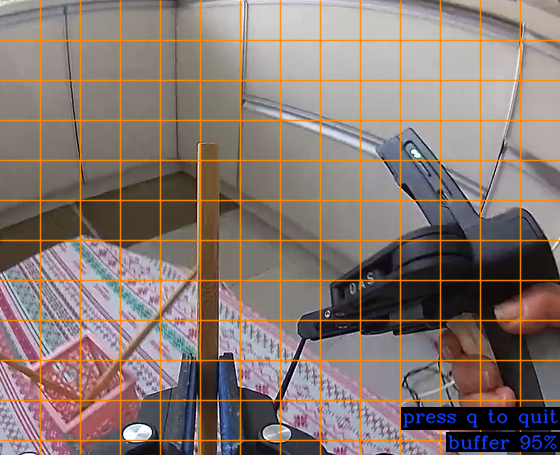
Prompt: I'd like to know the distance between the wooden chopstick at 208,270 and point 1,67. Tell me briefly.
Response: My estimate is 1.109 metres.

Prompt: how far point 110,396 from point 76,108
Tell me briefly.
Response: About 1.062 metres, straight-line.

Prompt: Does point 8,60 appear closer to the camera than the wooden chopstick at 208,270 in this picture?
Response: no

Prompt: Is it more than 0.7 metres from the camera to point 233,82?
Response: yes

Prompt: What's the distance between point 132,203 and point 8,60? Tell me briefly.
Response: Somewhere around 0.671 metres.

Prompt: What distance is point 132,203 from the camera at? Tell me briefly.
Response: 1.181 metres.

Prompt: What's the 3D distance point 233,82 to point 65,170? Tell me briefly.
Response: I get 0.638 metres.

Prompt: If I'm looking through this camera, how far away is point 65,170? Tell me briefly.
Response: Roughly 1.049 metres from the viewpoint.

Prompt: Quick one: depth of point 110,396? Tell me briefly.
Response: 0.221 metres, roughly.

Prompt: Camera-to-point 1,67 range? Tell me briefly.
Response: Maybe 0.730 metres.

